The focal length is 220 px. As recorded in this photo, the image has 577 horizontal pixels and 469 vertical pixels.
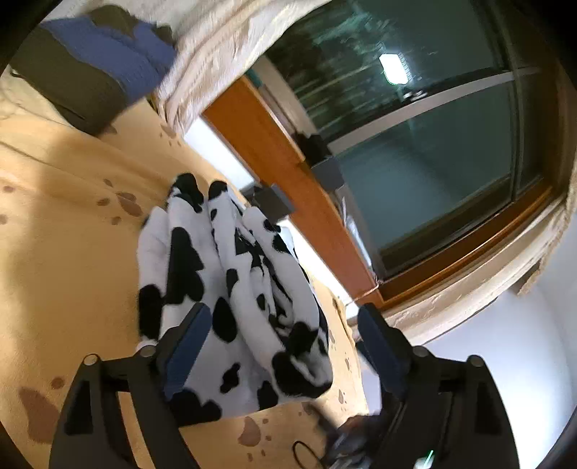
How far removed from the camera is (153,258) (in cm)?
18.5

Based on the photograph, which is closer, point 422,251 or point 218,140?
point 218,140

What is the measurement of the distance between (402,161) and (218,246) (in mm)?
679

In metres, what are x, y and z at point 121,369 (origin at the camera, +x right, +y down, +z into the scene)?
(-0.062, 0.047, 0.056)

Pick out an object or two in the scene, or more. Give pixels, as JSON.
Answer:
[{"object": "cream curtain", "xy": [224, 47]}]

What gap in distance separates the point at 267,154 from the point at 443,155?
25.44 inches

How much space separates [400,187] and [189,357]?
833 mm

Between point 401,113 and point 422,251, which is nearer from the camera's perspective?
point 401,113

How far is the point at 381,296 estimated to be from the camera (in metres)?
0.91

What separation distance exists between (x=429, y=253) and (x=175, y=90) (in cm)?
114.0

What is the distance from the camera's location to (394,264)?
3.220 ft

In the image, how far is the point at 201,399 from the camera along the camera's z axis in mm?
145

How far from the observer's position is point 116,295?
0.15 m

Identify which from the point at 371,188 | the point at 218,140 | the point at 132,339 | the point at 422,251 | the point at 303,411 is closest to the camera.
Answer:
the point at 132,339

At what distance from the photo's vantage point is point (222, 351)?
0.18m

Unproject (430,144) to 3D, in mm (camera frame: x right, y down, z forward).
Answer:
(491, -339, 581)

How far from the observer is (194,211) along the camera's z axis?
0.24 metres

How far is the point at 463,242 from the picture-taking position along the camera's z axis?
2.744 feet
